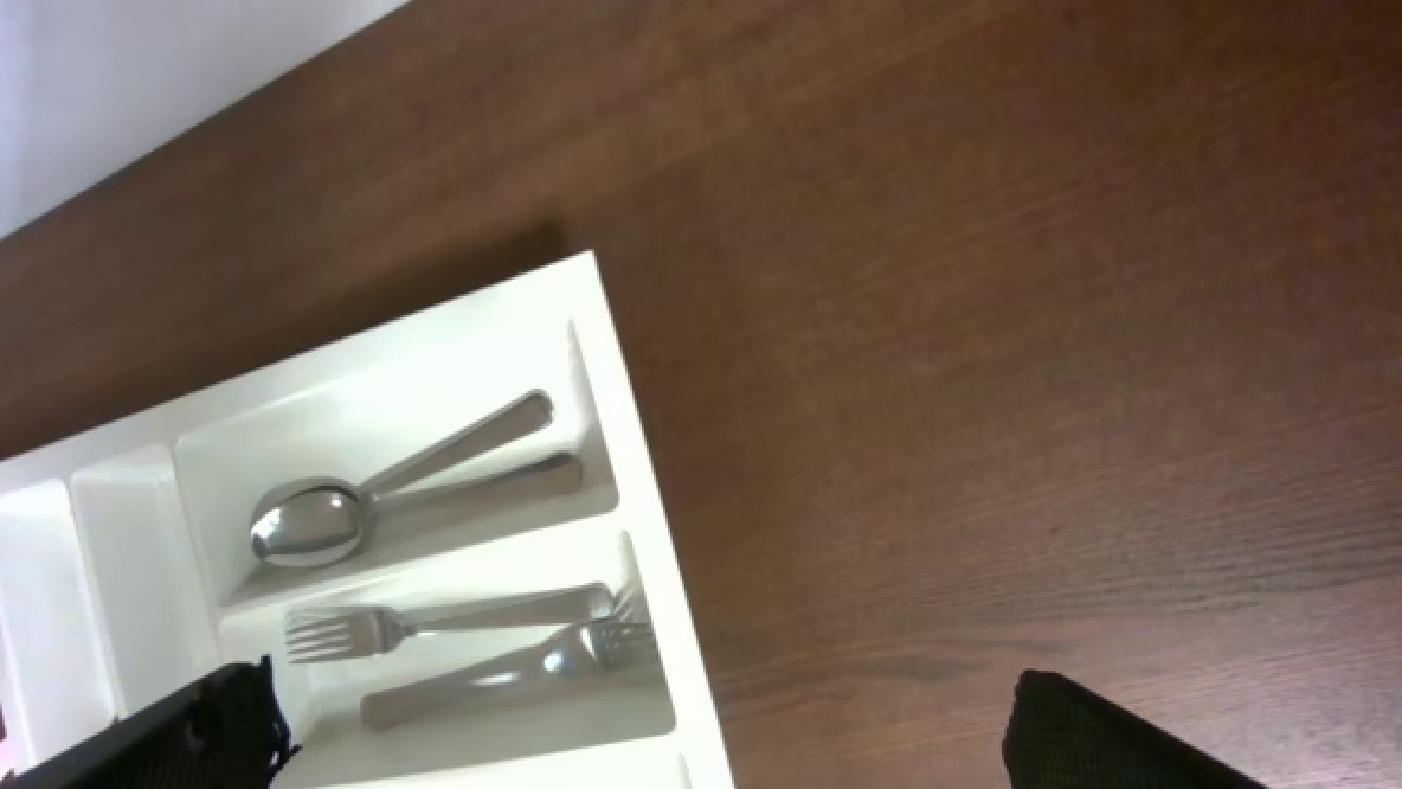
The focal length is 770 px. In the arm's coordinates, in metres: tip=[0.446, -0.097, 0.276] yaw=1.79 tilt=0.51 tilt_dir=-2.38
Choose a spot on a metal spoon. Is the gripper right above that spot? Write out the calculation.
Metal spoon: at (316, 512)
Where the gripper would land: (808, 501)
Offset right in the image ≈ -0.265 m
Offset up in the image ≈ -0.013 m
Image right, in the arm's axes = (cos(yaw), sin(yaw)) = (cos(1.79), sin(1.79)) = (-0.217, 0.976)
Image up, in the arm's axes = (-sin(yaw), cos(yaw)) = (-0.976, -0.217)
Move = offset right × image right + offset up × image up = -0.265 × (-0.217, 0.976) + (-0.013) × (-0.976, -0.217) = (0.070, -0.256) m
Goal = tip + move = (0.446, -0.097) + (0.070, -0.256) = (0.516, -0.353) m
Length of the move = √(0.070² + (-0.256)²) = 0.265 m
Lined up (within 0.02 m)? 0.265 ≥ 0.02, so no
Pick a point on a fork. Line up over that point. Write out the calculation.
Fork: at (330, 631)
Where the gripper would land: (808, 501)
Offset right in the image ≈ -0.263 m
Offset up in the image ≈ -0.081 m
Image right, in the arm's axes = (cos(yaw), sin(yaw)) = (cos(1.79), sin(1.79)) = (-0.217, 0.976)
Image up, in the arm's axes = (-sin(yaw), cos(yaw)) = (-0.976, -0.217)
Move = offset right × image right + offset up × image up = -0.263 × (-0.217, 0.976) + (-0.081) × (-0.976, -0.217) = (0.136, -0.239) m
Goal = tip + move = (0.446, -0.097) + (0.136, -0.239) = (0.582, -0.336) m
Length of the move = √(0.136² + (-0.239)²) = 0.275 m
Lined up already (within 0.02 m)? 0.275 ≥ 0.02, so no
